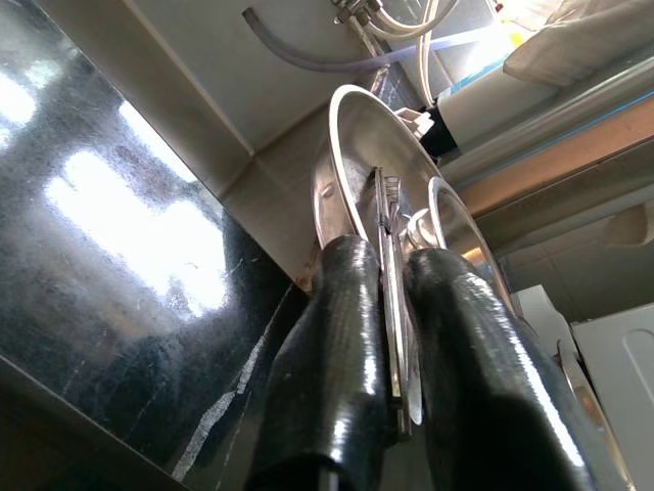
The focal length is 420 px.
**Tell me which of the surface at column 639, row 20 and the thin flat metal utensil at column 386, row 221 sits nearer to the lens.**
The thin flat metal utensil at column 386, row 221.

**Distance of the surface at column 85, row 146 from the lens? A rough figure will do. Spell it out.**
Three inches.

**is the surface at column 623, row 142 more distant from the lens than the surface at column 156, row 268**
Yep.

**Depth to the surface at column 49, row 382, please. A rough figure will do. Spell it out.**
Three inches.

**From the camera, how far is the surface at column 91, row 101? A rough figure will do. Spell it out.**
Four inches.

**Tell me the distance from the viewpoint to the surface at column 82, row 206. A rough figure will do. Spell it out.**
Three inches.

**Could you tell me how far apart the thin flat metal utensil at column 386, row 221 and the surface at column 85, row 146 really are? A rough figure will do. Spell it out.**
Four inches.

